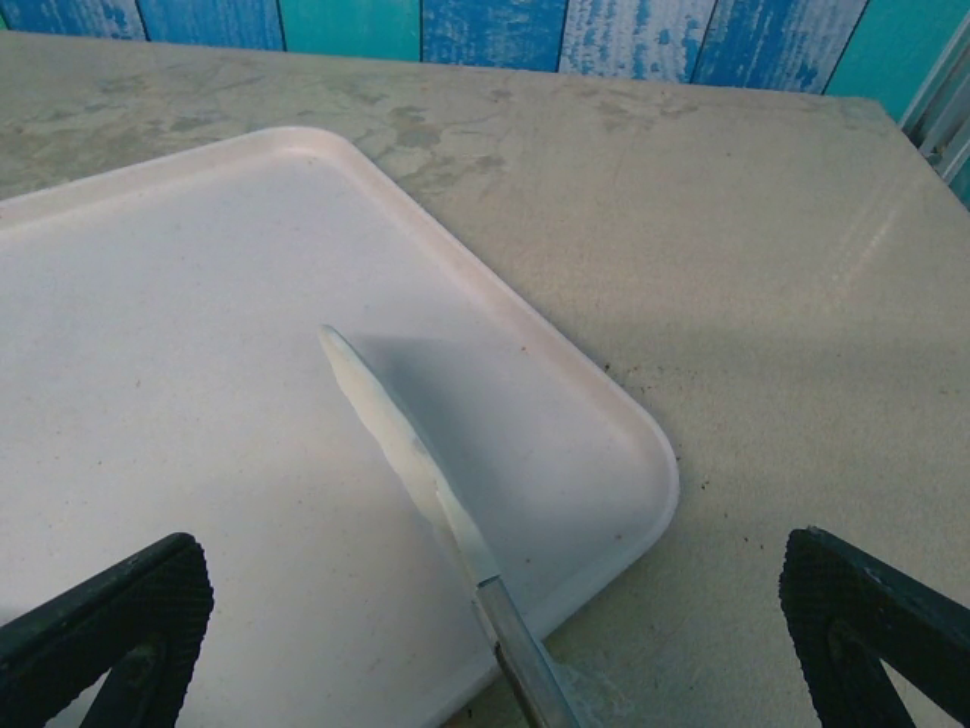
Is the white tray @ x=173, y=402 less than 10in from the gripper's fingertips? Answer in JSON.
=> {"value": true}
